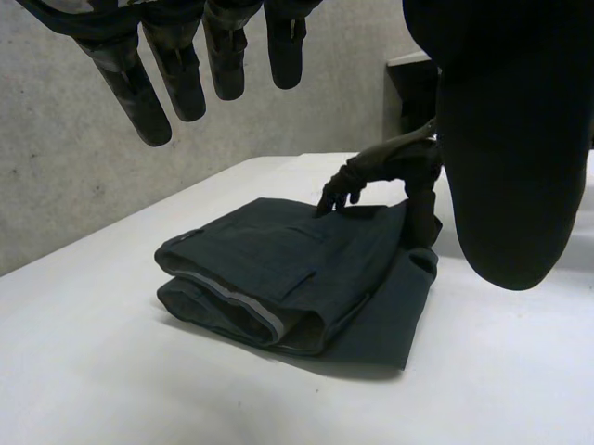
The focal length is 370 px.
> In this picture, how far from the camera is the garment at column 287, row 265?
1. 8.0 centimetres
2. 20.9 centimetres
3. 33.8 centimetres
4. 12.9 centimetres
3. 33.8 centimetres
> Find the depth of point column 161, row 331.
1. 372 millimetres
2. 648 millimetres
1. 372 millimetres
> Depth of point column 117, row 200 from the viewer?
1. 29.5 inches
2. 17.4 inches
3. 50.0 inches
1. 29.5 inches
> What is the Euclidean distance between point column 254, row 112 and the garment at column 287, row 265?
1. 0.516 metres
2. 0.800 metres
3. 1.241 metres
2. 0.800 metres
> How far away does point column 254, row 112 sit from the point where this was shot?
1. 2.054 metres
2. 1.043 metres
2. 1.043 metres
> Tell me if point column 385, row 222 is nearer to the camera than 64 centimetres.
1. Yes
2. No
1. Yes
